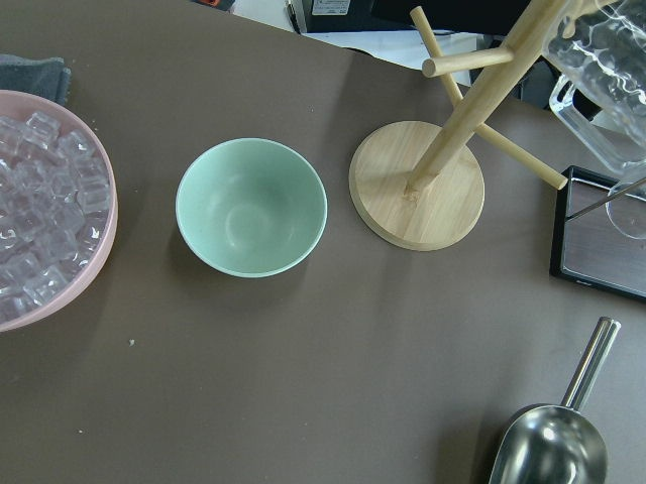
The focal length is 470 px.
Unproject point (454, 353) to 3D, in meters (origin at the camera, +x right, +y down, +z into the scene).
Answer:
(0.129, 0.112, 0.461)

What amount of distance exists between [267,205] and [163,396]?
0.661 feet

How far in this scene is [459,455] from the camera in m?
0.432

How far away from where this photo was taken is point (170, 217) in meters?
0.462

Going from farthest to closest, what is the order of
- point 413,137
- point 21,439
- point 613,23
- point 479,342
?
point 413,137 > point 479,342 > point 21,439 > point 613,23

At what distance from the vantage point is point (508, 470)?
0.411 meters

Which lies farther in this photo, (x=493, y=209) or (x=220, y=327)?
(x=493, y=209)

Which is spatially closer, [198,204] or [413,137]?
[198,204]

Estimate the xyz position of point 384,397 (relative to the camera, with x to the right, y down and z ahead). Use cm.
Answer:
(5.6, 14.8, 43.8)

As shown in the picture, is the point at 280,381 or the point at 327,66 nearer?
the point at 280,381

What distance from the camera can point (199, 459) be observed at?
400mm

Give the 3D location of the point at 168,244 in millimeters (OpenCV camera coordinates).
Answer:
(-152, 4, 454)

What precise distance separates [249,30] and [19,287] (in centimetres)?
36.8

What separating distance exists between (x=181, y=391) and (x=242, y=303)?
3.74 inches

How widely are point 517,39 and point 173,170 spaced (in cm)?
33.7

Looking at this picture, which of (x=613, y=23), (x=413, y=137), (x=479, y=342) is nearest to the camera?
(x=613, y=23)

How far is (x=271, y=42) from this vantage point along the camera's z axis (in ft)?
1.778

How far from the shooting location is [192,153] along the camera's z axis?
486 millimetres

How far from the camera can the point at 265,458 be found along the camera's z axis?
1.337ft

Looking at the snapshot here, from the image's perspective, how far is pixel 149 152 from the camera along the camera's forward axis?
1.575 ft

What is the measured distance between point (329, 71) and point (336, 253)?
220 mm

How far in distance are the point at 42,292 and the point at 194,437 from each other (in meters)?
0.174

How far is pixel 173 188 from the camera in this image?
47.2 cm
